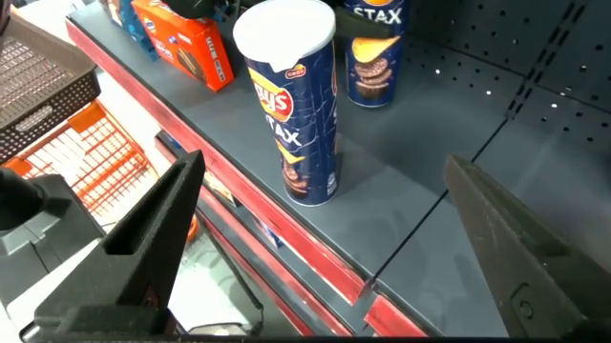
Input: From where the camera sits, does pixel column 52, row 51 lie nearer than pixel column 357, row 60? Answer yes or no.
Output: no
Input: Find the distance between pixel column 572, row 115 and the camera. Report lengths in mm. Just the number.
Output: 371
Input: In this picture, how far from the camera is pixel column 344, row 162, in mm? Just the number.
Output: 396
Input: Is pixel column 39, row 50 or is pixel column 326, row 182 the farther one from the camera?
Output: pixel column 39, row 50
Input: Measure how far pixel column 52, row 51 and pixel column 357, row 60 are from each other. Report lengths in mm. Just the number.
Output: 823
